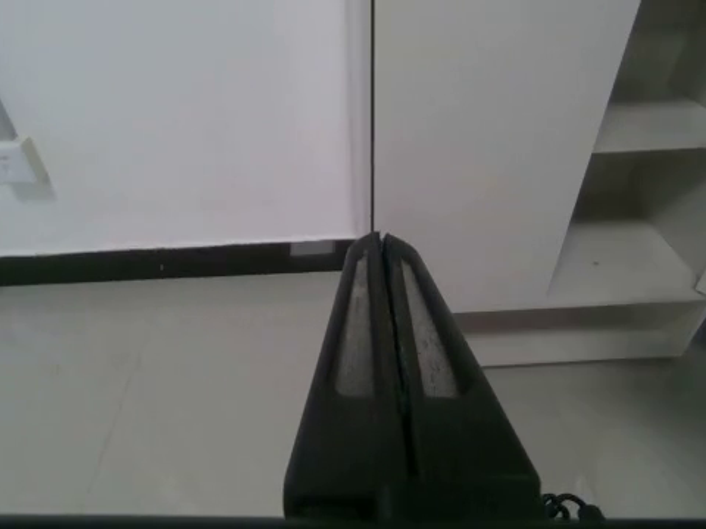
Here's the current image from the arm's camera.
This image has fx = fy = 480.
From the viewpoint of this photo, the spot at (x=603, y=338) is 70.0 cm away.
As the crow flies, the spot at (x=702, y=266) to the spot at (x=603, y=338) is 16.8 cm.
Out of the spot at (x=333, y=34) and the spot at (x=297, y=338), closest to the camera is the spot at (x=333, y=34).
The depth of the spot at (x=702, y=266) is 58.3 cm.
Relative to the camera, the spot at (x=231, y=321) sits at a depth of 73.6 cm.
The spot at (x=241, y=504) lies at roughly 53.5 cm from the camera.
